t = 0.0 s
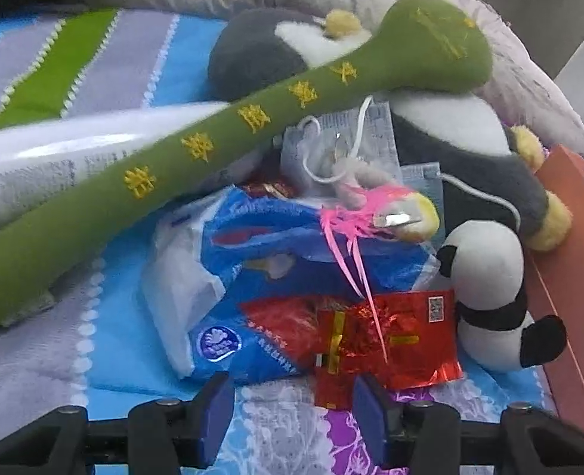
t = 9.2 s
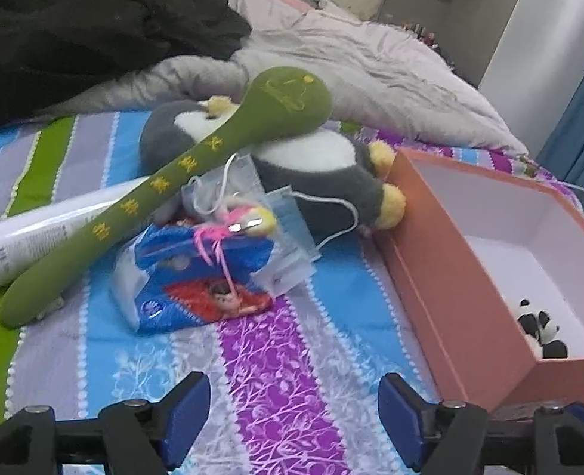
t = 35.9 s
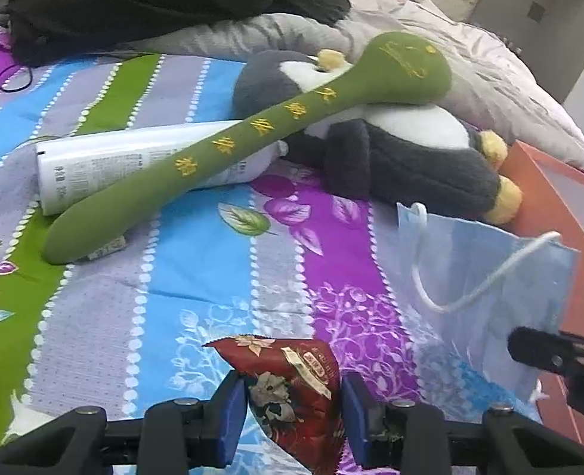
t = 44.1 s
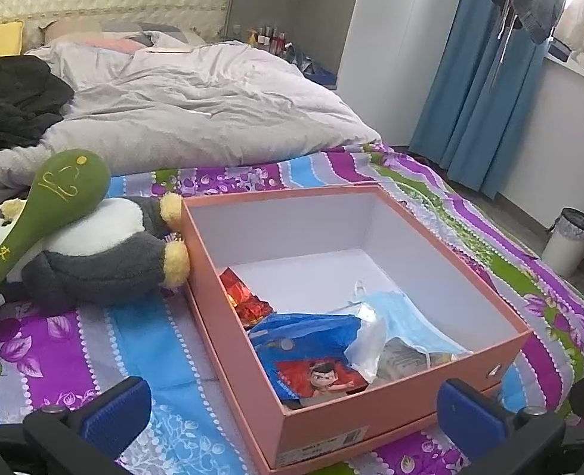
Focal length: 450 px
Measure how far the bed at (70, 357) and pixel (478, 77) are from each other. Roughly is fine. about 240 centimetres
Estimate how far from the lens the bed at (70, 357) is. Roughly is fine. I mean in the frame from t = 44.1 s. about 46 centimetres
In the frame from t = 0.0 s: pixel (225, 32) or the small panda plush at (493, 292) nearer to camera the small panda plush at (493, 292)
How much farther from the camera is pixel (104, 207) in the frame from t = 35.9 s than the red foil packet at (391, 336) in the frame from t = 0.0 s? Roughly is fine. 7 centimetres
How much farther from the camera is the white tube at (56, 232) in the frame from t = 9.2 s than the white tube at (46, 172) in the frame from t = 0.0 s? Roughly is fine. 18 centimetres
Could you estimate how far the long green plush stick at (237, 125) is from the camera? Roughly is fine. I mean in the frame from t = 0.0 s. about 24 centimetres
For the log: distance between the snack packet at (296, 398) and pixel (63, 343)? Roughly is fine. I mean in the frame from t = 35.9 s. about 17 centimetres
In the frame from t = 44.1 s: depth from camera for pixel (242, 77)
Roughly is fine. about 126 centimetres
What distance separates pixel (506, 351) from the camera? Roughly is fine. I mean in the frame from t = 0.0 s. about 26 centimetres
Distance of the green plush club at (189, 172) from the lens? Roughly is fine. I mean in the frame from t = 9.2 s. about 44 centimetres
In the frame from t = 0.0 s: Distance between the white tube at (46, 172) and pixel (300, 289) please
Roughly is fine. about 15 centimetres
